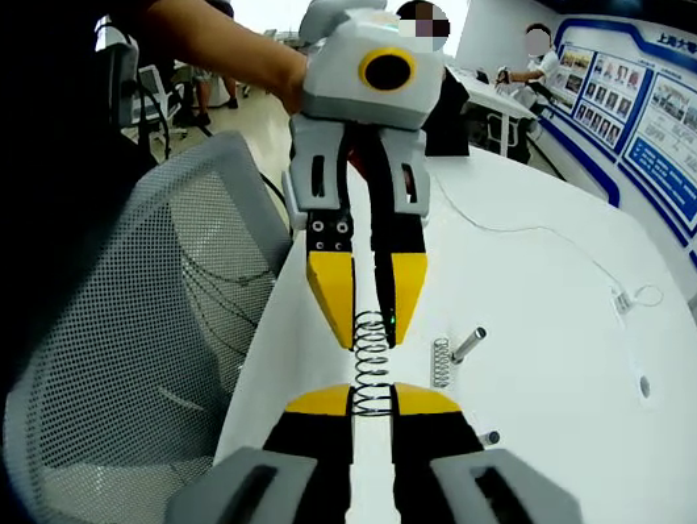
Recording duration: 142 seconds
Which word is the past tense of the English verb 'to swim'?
Swam
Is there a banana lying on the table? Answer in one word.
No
depth of the surface at (179, 414)
Reply in plain English.
I'd say 20.5 cm.
Please tell me the depth of the surface at (576, 79) as seen from the camera. Reply in plain English.
The depth is 203.8 cm.
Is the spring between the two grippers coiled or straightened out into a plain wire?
The spring is coiled.
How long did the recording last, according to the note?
142 seconds
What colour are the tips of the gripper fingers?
The tips of the gripper fingers are yellow.
